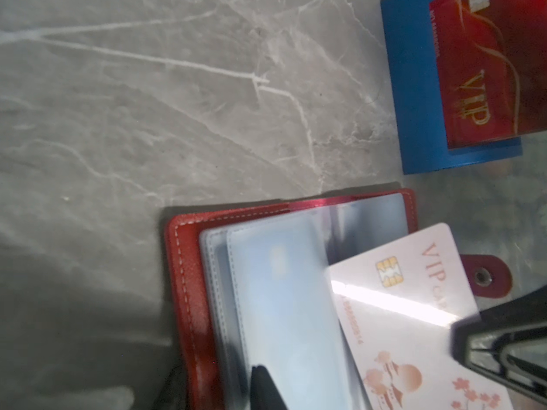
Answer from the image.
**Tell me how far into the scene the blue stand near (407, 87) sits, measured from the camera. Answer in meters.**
0.20 meters.

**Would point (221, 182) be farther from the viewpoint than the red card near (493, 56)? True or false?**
false

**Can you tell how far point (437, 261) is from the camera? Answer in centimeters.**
Looks like 14 centimeters.

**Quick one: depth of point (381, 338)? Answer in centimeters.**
Somewhere near 14 centimeters.

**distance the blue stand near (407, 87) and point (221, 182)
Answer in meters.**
About 0.15 meters, straight-line.

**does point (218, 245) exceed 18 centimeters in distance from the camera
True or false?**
false

